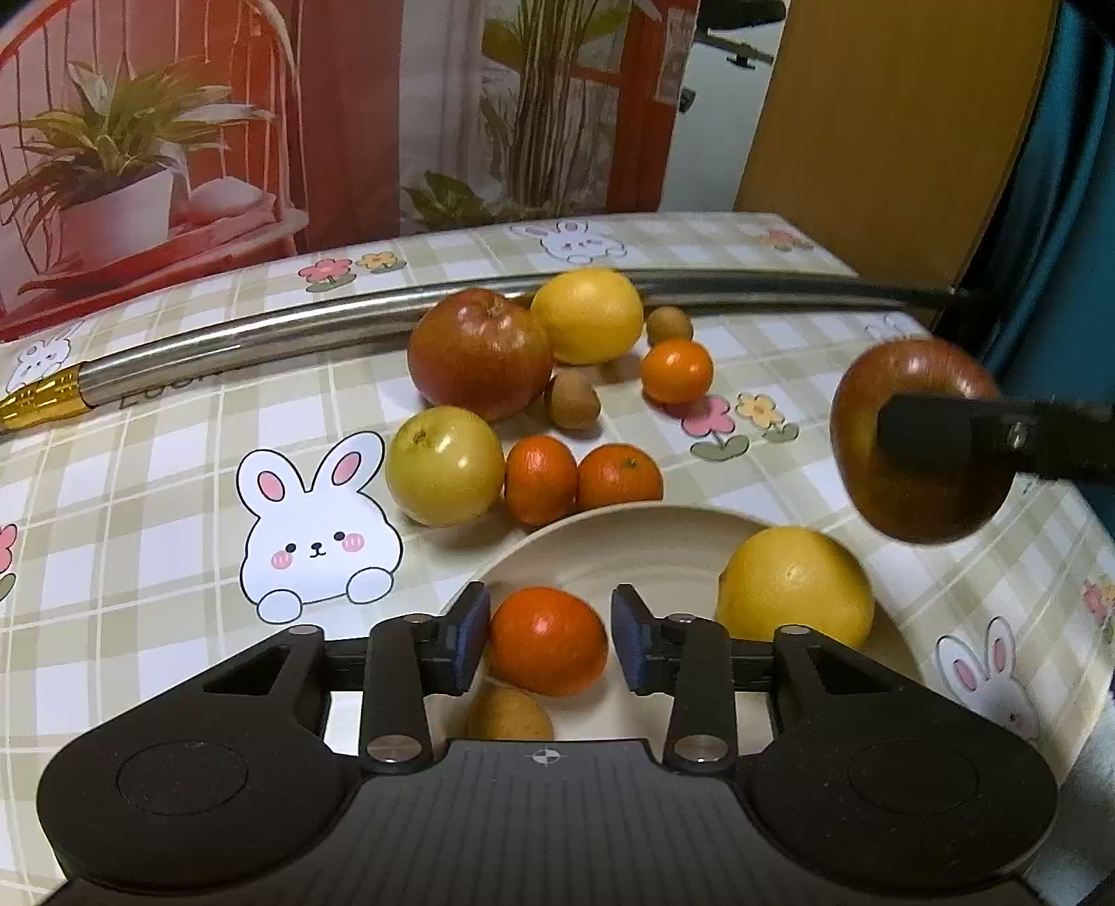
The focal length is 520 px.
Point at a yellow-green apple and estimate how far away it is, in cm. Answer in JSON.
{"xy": [444, 465], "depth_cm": 18.7}
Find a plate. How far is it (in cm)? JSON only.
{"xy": [627, 540], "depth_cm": 19.6}
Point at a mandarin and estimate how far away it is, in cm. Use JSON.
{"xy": [548, 640], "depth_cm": 13.6}
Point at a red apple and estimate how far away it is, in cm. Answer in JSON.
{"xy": [481, 355], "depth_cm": 22.0}
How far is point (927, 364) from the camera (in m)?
0.112
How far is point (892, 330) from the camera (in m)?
0.386
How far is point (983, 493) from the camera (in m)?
0.104
